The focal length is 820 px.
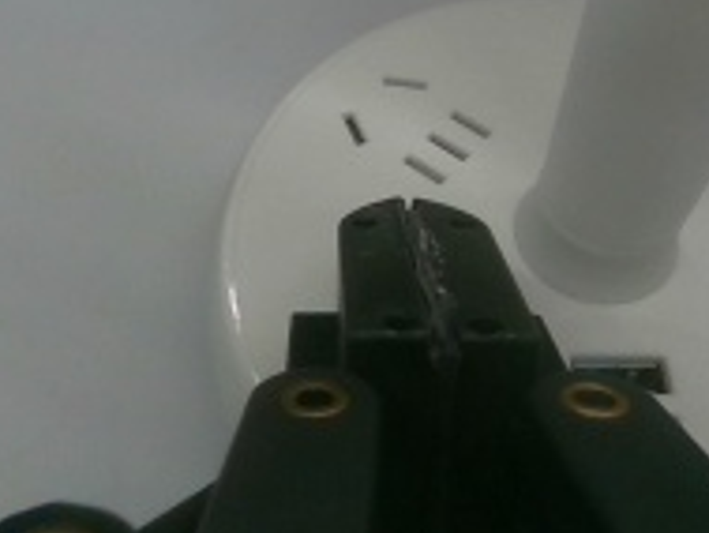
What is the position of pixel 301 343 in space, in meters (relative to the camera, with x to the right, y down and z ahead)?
(-0.006, 0.008, 0.089)

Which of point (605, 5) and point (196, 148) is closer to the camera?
point (605, 5)

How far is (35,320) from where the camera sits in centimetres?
15.1

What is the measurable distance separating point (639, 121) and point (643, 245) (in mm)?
24

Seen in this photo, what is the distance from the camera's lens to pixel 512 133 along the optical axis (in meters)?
0.138

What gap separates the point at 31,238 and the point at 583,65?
0.372 ft

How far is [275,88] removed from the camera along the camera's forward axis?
183 millimetres

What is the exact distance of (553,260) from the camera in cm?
12.1

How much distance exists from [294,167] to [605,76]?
5.7cm

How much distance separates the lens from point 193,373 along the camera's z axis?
0.481ft

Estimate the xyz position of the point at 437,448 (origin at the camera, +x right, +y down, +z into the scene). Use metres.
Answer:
(0.008, 0.017, 0.077)

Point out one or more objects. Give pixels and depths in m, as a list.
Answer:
- stem [699, 24]: 0.080 m

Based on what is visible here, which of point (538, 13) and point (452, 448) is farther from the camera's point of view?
point (538, 13)

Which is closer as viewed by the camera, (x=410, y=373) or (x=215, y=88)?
(x=410, y=373)

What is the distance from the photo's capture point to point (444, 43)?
14.9cm

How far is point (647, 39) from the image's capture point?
0.084 metres

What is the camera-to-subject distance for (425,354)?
0.251ft

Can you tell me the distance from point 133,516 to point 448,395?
7.7cm
